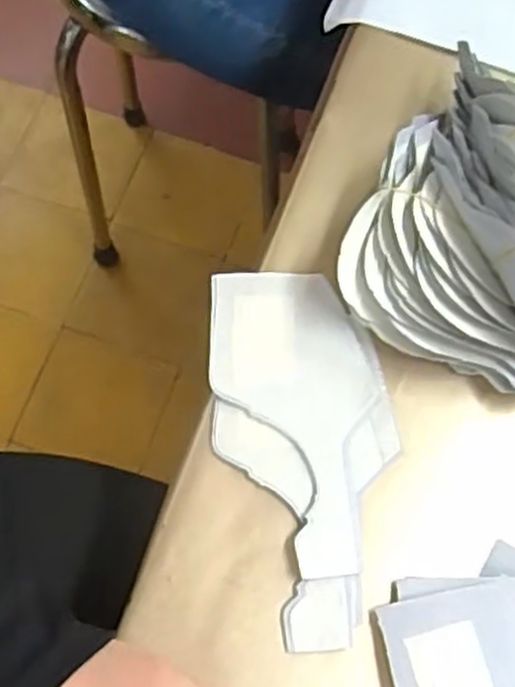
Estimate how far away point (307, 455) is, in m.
0.421
